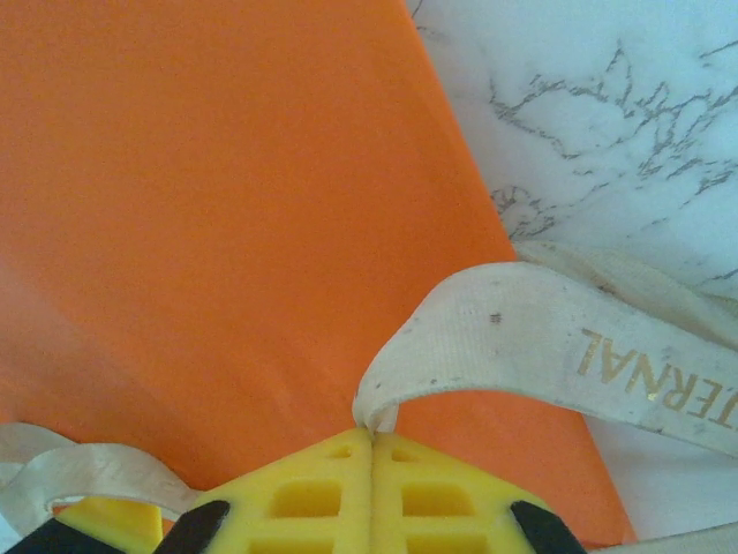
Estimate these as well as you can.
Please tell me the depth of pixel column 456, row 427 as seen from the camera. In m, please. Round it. 0.14 m
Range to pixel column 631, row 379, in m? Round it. 0.10 m
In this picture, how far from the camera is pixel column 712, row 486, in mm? 128 mm
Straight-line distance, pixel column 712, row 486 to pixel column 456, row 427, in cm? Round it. 7 cm
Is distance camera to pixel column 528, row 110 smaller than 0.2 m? yes
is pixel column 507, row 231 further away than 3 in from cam yes
